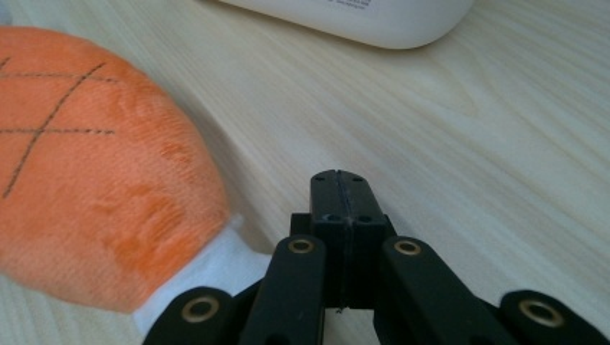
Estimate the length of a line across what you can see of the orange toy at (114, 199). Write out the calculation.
Physical span ≈ 8.2 cm
Opposite edges: (114, 55), (114, 309)
Apparent span = 309 - 55 = 254 px
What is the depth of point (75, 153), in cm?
8.7
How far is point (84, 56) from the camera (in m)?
0.10
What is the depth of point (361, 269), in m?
0.08
